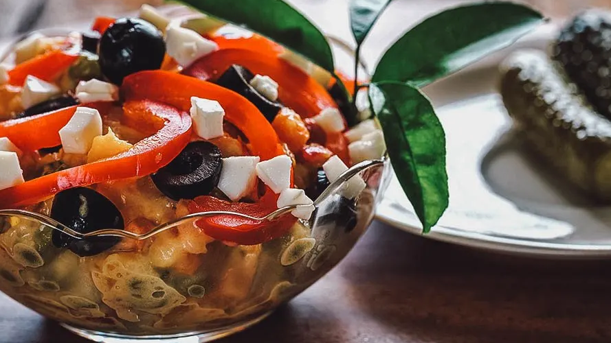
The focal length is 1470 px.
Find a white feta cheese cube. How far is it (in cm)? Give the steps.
Location: (186, 44)
Endpoints: (165, 38), (212, 51)
Size in pixels = √((212 − 165)² + (51 − 38)²) = 49 px
Physical size ≈ 1.5 cm
Depth = focal length × physical size / size in pixels = 1470 × 1.5 / 49 = 45.0 cm
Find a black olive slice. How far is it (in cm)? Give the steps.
Location: (84, 220)
Endpoints: (55, 197), (115, 244)
Size in pixels = √((115 − 55)² + (244 − 197)²) = 76 px
Physical size ≈ 2.0 cm
Depth = focal length × physical size / size in pixels = 1470 × 2.0 / 76 = 38.7 cm
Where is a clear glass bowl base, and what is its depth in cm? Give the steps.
Location: (163, 337)
Endpoints: (64, 328), (269, 315)
Size in pixels = √((269 − 64)² + (328 − 315)²) = 205 px
Physical size ≈ 6.0 cm
Depth = focal length × physical size / size in pixels = 1470 × 6.0 / 205 = 43.0 cm
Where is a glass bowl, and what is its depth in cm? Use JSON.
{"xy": [150, 261], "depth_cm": 38.7}
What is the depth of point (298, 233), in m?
0.40
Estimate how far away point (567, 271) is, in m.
0.47
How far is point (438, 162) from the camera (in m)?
0.41
